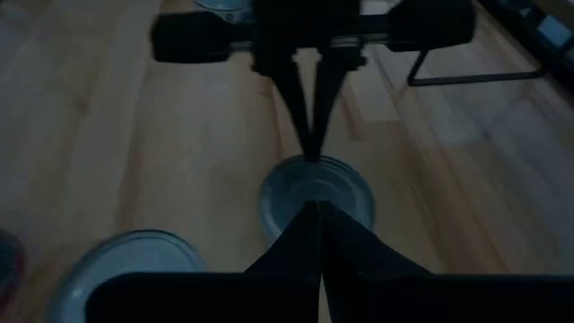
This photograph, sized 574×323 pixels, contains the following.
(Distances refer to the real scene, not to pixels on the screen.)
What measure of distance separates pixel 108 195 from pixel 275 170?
0.138 metres

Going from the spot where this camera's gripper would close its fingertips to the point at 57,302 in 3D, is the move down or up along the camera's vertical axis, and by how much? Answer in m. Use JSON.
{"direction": "down", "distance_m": 0.059}

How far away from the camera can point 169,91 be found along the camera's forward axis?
31.0cm

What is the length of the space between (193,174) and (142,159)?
4.9 cm

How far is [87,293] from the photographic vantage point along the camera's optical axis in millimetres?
164

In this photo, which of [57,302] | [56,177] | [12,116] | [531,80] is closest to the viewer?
[57,302]

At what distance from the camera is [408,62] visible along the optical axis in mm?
380

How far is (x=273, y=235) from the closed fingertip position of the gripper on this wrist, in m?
0.106

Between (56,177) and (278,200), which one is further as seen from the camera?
(56,177)

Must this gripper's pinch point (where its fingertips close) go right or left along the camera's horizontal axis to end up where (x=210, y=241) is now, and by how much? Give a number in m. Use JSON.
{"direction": "left", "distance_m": 0.071}

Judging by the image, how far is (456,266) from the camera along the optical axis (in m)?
0.226

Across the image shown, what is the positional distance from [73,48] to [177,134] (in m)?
0.190

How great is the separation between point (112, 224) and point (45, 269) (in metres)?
0.048

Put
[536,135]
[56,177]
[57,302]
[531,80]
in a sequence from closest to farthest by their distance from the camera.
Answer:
[57,302] < [56,177] < [536,135] < [531,80]

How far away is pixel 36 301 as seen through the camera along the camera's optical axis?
18.7 centimetres

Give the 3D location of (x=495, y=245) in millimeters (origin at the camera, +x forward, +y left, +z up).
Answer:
(240, -171, -69)

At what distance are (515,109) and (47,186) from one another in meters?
0.488

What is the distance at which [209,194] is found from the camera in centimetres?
24.3

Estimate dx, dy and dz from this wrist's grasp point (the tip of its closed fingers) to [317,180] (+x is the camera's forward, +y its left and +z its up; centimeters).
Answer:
(11.3, -1.1, 0.5)

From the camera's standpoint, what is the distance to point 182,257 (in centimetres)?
18.1

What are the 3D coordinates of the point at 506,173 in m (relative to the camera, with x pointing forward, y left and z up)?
(0.286, -0.215, -0.011)

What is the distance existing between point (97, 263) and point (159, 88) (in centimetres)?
19.8

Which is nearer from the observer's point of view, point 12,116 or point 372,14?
point 372,14

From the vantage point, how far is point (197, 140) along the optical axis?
0.902 feet

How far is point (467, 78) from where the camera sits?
371mm

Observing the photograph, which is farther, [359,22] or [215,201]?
[215,201]

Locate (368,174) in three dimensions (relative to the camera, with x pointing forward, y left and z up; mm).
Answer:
(270, -73, -11)
